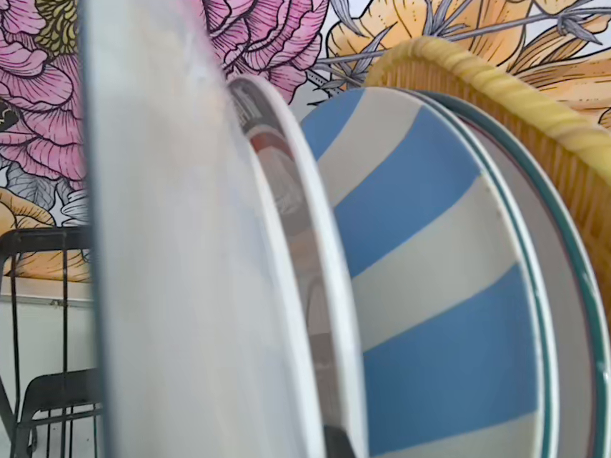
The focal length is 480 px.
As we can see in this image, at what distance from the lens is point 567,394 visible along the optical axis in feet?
0.473

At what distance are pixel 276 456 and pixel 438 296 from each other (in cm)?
9.8

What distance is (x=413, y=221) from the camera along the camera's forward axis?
177 mm

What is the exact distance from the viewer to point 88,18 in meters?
0.072

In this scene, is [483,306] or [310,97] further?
[310,97]

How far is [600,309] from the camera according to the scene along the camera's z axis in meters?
0.142

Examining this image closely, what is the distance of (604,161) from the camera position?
0.474 feet

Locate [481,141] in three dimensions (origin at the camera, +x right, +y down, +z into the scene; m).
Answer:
(0.061, -0.029, 0.167)

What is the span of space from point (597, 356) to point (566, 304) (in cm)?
1.5

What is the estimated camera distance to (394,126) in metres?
0.188

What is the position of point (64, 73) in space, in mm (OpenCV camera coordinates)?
(-190, -115, 362)

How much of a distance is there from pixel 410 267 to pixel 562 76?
1.089 feet

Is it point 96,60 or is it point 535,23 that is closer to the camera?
point 96,60

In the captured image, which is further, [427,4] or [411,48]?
[427,4]

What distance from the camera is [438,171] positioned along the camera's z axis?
168mm

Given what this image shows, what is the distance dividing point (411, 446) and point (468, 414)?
25mm

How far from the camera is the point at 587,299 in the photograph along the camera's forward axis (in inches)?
5.69
